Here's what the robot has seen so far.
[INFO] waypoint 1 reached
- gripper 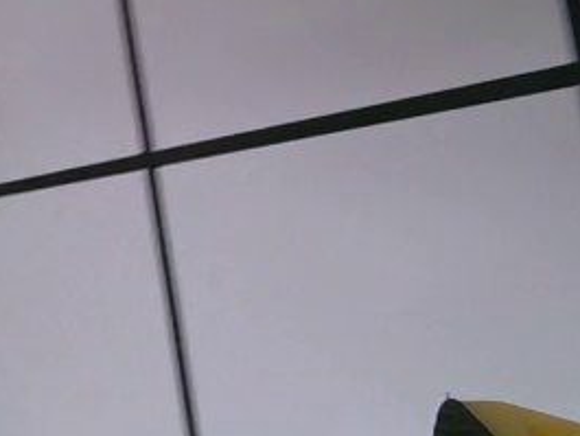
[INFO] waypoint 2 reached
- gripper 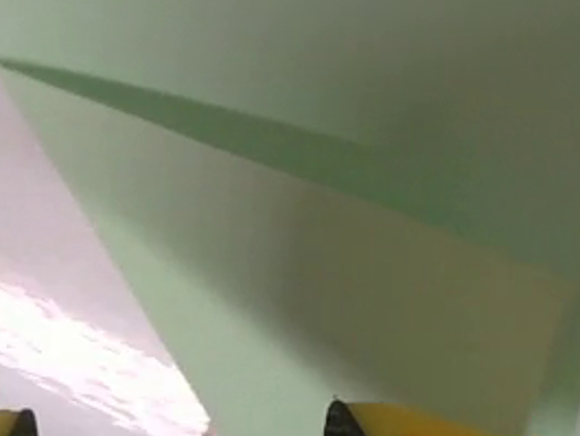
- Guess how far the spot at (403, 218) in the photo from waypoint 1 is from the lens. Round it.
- around 7 in
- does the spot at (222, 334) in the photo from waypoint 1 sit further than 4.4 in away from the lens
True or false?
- true
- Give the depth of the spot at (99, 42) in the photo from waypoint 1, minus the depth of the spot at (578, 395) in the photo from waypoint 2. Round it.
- 3 in
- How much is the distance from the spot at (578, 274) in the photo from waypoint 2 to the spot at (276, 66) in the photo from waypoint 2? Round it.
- around 2 in
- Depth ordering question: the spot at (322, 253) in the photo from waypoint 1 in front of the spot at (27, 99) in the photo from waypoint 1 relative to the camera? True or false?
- true
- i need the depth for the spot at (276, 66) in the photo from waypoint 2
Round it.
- around 5 in
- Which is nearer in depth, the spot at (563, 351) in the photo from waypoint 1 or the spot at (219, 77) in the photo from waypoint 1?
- the spot at (563, 351) in the photo from waypoint 1
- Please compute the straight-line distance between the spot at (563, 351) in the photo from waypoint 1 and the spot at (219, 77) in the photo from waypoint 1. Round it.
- around 3 in
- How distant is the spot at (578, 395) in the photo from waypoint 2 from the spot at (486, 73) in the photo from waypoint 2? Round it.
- around 2 in
